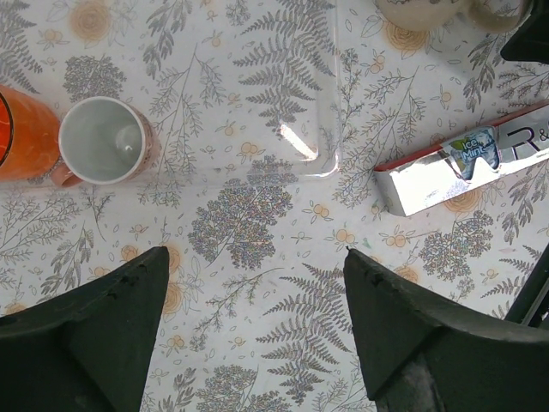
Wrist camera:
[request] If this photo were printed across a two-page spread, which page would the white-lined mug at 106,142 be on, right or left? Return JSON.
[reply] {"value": "left"}
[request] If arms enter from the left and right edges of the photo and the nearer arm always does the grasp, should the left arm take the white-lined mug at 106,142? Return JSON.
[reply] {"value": "yes"}
